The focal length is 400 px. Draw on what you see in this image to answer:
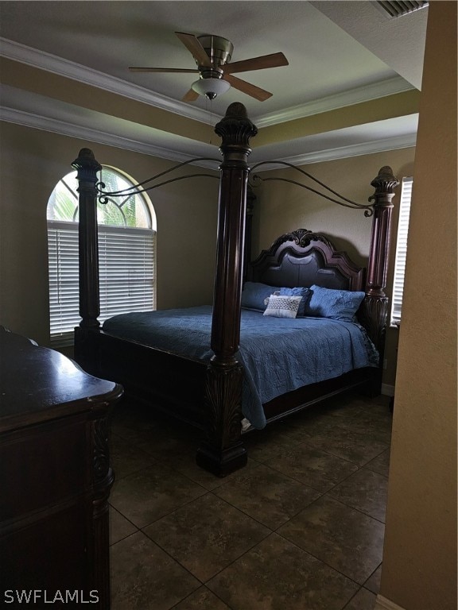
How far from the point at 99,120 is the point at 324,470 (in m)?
3.57

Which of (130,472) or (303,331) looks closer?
(130,472)

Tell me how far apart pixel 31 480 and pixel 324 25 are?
299 cm

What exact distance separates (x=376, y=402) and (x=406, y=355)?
9.44 ft

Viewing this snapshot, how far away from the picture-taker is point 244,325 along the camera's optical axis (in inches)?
143

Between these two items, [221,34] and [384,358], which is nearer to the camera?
[221,34]

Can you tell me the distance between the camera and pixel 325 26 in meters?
2.61

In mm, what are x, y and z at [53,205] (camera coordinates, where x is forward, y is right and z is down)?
(4043, -1788, -1018)

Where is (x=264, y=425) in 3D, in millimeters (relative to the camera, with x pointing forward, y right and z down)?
(2709, 242, 823)

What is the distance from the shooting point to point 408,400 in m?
1.43

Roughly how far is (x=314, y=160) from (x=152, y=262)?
2320 millimetres

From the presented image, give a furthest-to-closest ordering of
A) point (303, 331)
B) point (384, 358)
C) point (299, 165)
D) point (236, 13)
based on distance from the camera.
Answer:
point (299, 165), point (384, 358), point (303, 331), point (236, 13)

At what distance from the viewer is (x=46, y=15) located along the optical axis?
257 centimetres

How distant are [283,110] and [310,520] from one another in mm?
3755

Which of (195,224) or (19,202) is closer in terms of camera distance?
(19,202)

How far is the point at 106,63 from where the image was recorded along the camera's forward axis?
10.6 ft

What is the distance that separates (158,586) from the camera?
67.5 inches

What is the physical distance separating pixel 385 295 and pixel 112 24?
3295mm

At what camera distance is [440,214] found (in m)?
1.32

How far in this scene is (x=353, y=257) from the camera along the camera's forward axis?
450cm

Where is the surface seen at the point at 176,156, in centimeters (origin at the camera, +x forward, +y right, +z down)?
(487, -65, -182)

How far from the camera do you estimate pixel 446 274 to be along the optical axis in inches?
51.7

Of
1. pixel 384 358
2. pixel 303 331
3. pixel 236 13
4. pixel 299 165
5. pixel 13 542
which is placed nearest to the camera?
pixel 13 542
